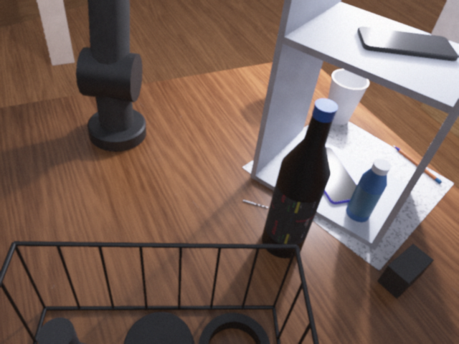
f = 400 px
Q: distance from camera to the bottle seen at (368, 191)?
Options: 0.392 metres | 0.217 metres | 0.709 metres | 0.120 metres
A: 0.709 metres
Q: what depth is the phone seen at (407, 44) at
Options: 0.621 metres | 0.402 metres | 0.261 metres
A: 0.621 metres
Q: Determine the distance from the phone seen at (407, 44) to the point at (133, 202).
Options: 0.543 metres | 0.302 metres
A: 0.543 metres
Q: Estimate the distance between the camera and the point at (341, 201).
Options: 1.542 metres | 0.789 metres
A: 0.789 metres
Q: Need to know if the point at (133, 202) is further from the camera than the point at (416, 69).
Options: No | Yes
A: Yes
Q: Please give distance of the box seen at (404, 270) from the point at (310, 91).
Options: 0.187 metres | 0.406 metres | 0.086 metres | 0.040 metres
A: 0.406 metres
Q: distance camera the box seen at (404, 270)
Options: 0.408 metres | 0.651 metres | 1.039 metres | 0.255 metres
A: 0.651 metres
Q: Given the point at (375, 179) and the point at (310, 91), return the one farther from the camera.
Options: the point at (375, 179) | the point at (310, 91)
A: the point at (310, 91)
